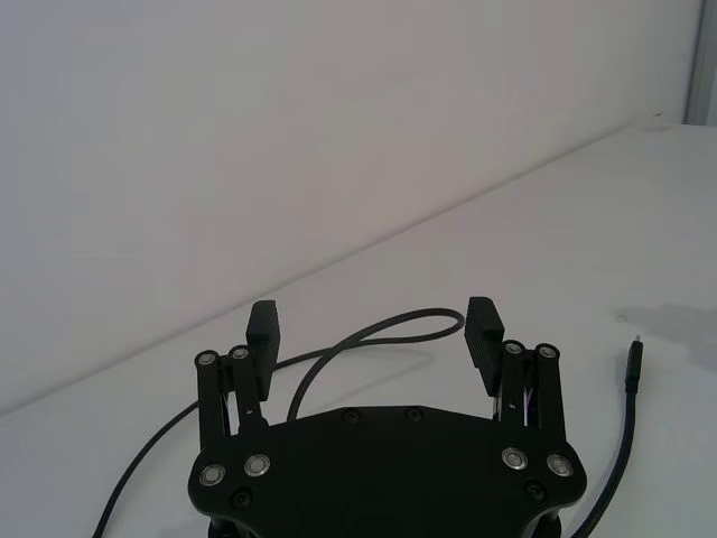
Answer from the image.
can visible: No
pixel (59, 519) distance from viewpoint: 29.3 cm
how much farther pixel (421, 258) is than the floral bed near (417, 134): Not in view
lens-to-pixel (21, 129) distance: 32.4 cm
